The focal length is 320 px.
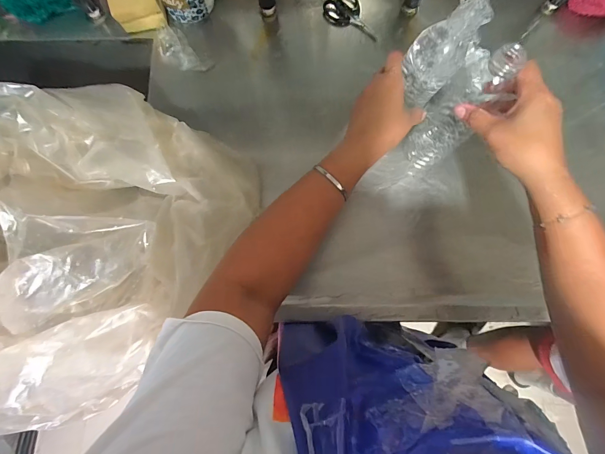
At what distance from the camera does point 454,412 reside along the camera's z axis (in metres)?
0.192

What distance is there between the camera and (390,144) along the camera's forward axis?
35.3 centimetres

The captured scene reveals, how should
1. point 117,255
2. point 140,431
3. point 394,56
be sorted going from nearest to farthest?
point 140,431 < point 394,56 < point 117,255

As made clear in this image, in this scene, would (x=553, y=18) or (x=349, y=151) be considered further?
(x=553, y=18)

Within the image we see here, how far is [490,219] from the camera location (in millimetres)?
499

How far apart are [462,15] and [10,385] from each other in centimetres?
63.5

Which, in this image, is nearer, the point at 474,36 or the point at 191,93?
the point at 474,36

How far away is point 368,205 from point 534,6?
19.05 inches

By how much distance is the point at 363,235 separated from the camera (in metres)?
0.501

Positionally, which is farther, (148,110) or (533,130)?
(148,110)

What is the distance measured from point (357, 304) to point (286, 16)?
1.687ft

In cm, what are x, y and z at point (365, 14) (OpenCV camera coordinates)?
(11.0, -37.3, 55.5)

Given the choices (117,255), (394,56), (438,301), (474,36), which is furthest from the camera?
(438,301)

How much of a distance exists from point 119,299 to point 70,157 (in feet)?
0.649

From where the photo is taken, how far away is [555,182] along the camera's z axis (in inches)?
11.68

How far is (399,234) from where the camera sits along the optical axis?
49.9 cm

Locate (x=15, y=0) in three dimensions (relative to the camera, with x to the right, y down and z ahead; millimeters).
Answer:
(-475, -375, 521)

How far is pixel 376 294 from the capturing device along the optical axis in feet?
1.552

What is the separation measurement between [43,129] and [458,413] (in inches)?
20.56

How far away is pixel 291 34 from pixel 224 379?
0.589 meters

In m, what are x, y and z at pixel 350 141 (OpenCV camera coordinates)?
(0.053, -0.094, 0.345)

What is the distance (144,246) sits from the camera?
0.438 meters

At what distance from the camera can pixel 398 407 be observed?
20.9cm
